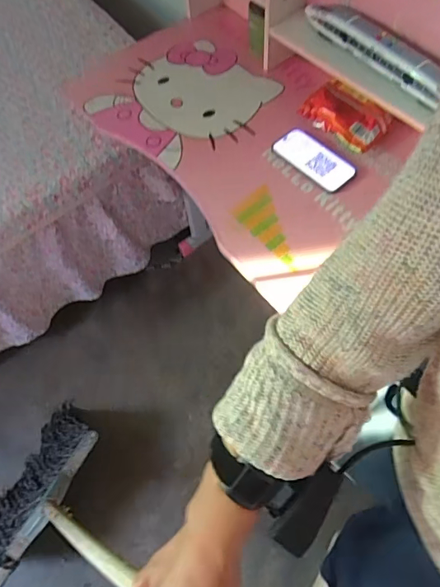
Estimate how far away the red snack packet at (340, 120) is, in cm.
91.5
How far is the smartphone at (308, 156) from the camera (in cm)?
89.1
